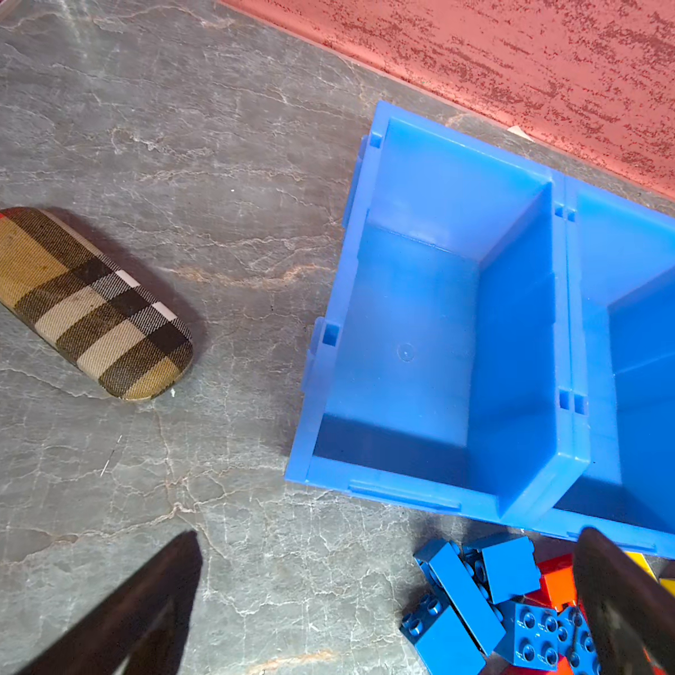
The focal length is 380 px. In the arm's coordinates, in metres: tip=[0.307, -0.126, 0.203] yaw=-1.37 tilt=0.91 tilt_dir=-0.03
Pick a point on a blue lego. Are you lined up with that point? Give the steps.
Blue lego: pixel (449, 575)
Going straight down, the gripper lands at: (310, 521)
Gap right in the image ≈ 0.090 m
Gap up in the image ≈ -0.031 m
Image right, in the arm's axes = (cos(yaw), sin(yaw)) = (cos(-1.37), sin(-1.37)) = (0.199, -0.980)
Image up, in the arm's axes = (-sin(yaw), cos(yaw)) = (0.980, 0.199)
Move = gap right × image right + gap up × image up = 0.090 × (0.199, -0.980) + (-0.031) × (0.980, 0.199) = (-0.012, -0.094) m
Goal = tip + move = (0.307, -0.126) + (-0.012, -0.094) = (0.295, -0.220) m
Length of the move = √((-0.012)² + (-0.094)²) = 0.095 m
Lined up (within 0.02 m)? 0.095 ≥ 0.02, so no
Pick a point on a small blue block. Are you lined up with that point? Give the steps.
Small blue block: pixel (539, 638)
Going straight down, the gripper lands at: (310, 521)
Gap right in the image ≈ 0.148 m
Gap up in the image ≈ -0.066 m
Image right, in the arm's axes = (cos(yaw), sin(yaw)) = (cos(-1.37), sin(-1.37)) = (0.199, -0.980)
Image up, in the arm's axes = (-sin(yaw), cos(yaw)) = (0.980, 0.199)
Move = gap right × image right + gap up × image up = 0.148 × (0.199, -0.980) + (-0.066) × (0.980, 0.199) = (-0.035, -0.158) m
Goal = tip + move = (0.307, -0.126) + (-0.035, -0.158) = (0.272, -0.284) m
Length of the move = √((-0.035)² + (-0.158)²) = 0.162 m
Lined up (within 0.02 m)? 0.162 ≥ 0.02, so no
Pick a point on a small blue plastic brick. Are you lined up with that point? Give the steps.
Small blue plastic brick: pixel (433, 629)
Going straight down, the gripper lands at: (310, 521)
Gap right in the image ≈ 0.078 m
Gap up in the image ≈ -0.058 m
Image right, in the arm's axes = (cos(yaw), sin(yaw)) = (cos(-1.37), sin(-1.37)) = (0.199, -0.980)
Image up, in the arm's axes = (-sin(yaw), cos(yaw)) = (0.980, 0.199)
Move = gap right × image right + gap up × image up = 0.078 × (0.199, -0.980) + (-0.058) × (0.980, 0.199) = (-0.041, -0.088) m
Goal = tip + move = (0.307, -0.126) + (-0.041, -0.088) = (0.266, -0.214) m
Length of the move = √((-0.041)² + (-0.088)²) = 0.097 m
Lined up (within 0.02 m)? 0.097 ≥ 0.02, so no
